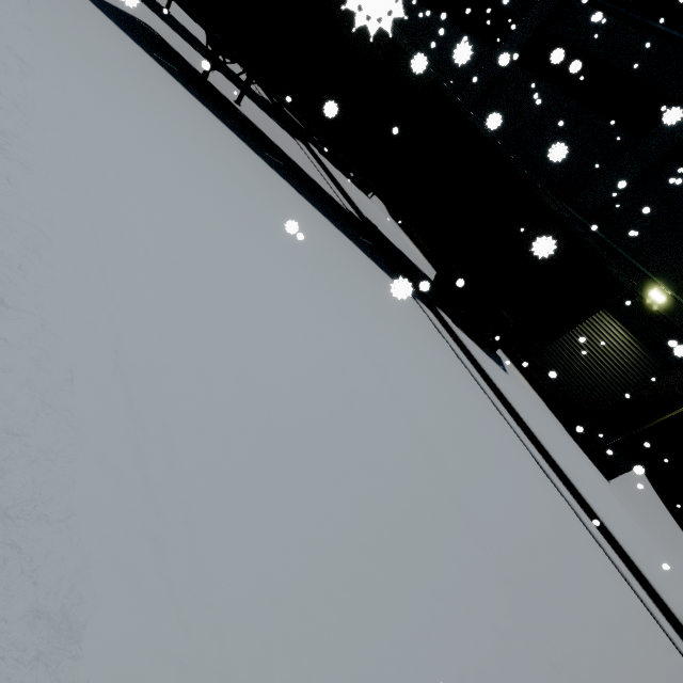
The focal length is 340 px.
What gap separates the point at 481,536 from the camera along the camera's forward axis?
14.7 feet

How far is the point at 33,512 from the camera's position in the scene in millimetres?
1829

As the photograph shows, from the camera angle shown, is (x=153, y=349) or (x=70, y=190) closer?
(x=153, y=349)

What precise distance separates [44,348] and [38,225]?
1.41 m

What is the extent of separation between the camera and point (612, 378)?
12.7m

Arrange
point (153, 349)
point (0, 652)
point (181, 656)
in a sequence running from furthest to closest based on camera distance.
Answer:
1. point (153, 349)
2. point (181, 656)
3. point (0, 652)

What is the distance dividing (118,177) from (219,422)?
362cm

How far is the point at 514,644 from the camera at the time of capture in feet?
11.9

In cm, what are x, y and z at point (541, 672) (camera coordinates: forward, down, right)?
(361, 350, 211)

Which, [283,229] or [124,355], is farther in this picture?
[283,229]

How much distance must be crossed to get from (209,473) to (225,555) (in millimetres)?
586

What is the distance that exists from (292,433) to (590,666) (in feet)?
15.7

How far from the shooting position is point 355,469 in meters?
3.78

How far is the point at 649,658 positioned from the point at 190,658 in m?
7.35

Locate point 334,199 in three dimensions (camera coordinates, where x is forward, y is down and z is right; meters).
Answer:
(11.88, -4.96, -0.24)

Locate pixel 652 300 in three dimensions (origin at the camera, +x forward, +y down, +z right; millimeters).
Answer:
(11930, -1435, 10867)

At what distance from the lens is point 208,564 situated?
2.26 meters

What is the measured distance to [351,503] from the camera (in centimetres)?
340

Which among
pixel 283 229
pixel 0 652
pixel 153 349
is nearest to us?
pixel 0 652

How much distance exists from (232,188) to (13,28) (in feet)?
11.5

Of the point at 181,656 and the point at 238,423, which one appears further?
the point at 238,423

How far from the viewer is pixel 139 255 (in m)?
3.71

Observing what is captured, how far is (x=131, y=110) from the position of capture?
5.94 m
